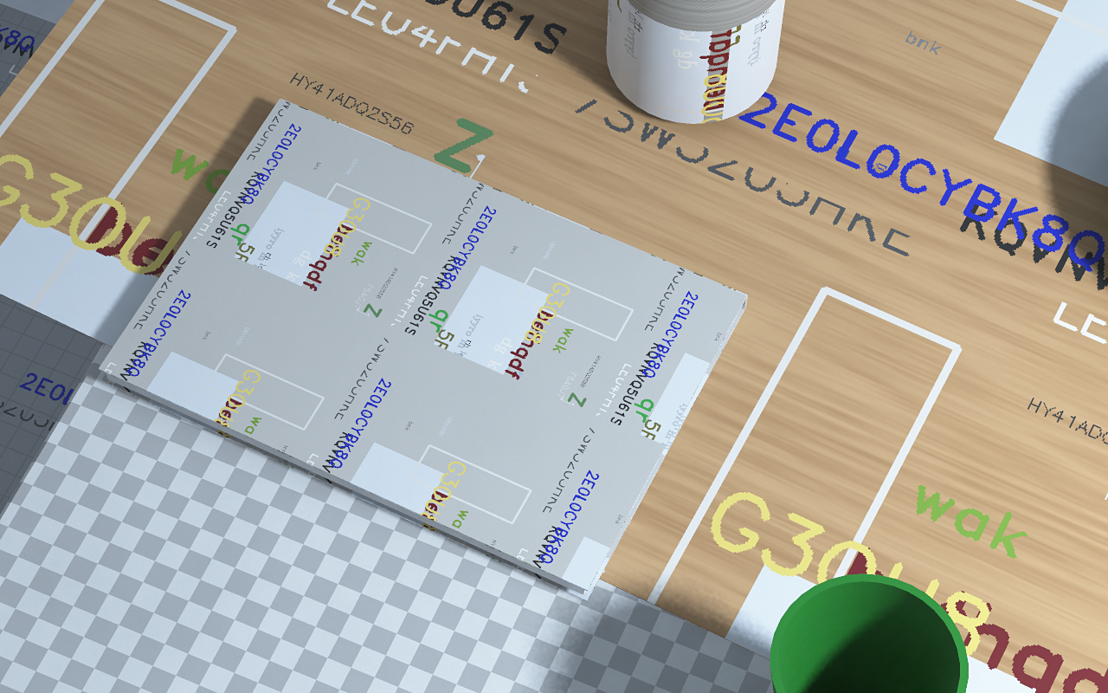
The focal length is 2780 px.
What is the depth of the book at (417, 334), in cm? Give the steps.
True size ≈ 21.7 cm
Edges: (191, 232), (668, 448)
Size in the image = sqrt((668 - 191)^2 + (448 - 232)^2) = 524 px
Distance from the camera = focal length * true size / size in the image = 2780 * 21.7 / 524 = 115.1 cm
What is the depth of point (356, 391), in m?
1.102
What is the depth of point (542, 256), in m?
1.135
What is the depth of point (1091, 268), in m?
1.146
